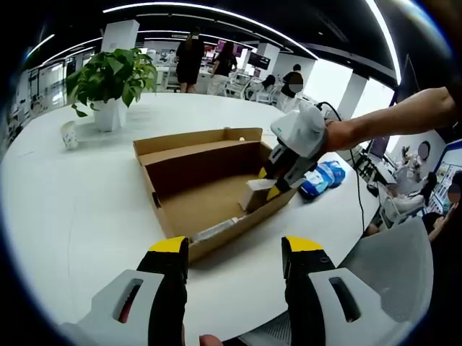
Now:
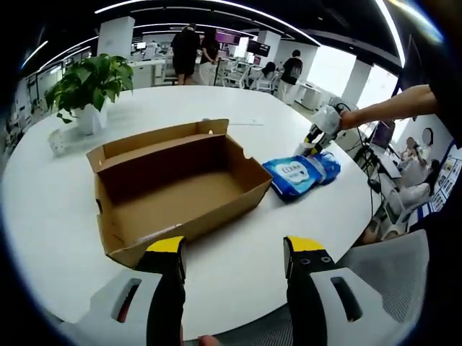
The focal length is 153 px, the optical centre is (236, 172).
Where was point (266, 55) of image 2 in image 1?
[265, 67]
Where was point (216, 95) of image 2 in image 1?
[228, 105]
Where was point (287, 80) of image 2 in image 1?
[287, 93]
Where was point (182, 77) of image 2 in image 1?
[184, 86]
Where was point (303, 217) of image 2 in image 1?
[322, 213]
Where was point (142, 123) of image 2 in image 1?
[165, 126]
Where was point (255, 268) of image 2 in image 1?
hidden
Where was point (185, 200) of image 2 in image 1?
[228, 198]
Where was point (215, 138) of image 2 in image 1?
[250, 144]
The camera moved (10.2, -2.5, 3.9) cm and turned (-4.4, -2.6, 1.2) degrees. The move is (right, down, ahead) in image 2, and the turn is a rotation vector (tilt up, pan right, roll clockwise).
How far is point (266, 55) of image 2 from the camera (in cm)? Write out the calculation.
Match in image 1: (265, 67)
Lens distortion: too large to triangulate
Depth by eye ≈ 301.9 cm
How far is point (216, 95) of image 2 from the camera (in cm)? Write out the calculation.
Match in image 1: (228, 105)
Lens distortion: too large to triangulate
Depth by eye ≈ 82.6 cm
